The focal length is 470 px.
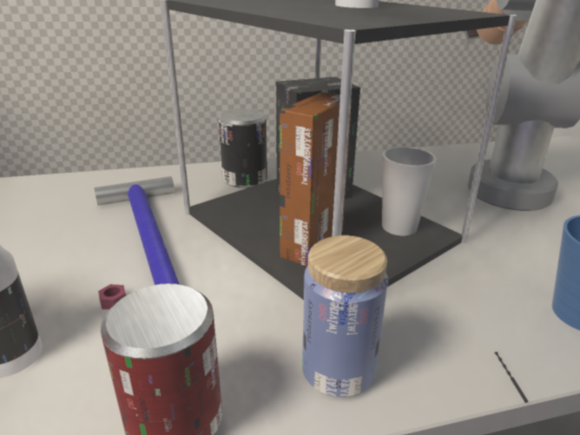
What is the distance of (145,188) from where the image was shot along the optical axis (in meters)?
0.71

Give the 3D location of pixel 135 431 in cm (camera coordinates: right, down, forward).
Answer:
(-10.7, 14.9, 33.4)

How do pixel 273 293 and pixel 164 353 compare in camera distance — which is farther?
pixel 273 293

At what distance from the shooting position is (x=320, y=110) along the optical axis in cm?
47.7

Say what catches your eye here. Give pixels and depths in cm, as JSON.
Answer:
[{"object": "nut", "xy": [111, 295], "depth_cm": 51.2}, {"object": "can", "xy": [243, 147], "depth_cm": 72.0}]

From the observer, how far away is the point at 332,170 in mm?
534

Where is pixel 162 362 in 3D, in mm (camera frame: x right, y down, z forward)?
(-80, 91, 299)

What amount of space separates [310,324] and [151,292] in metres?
0.12

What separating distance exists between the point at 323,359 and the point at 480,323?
198 mm

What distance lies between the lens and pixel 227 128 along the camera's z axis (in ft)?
2.34

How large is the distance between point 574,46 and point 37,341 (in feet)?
2.27

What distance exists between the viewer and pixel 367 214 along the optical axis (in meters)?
0.66

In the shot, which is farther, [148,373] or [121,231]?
[121,231]

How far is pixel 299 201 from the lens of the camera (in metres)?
0.51

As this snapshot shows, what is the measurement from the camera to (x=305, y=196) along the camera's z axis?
1.662ft

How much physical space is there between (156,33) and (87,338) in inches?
25.88

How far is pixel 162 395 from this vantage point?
0.31m
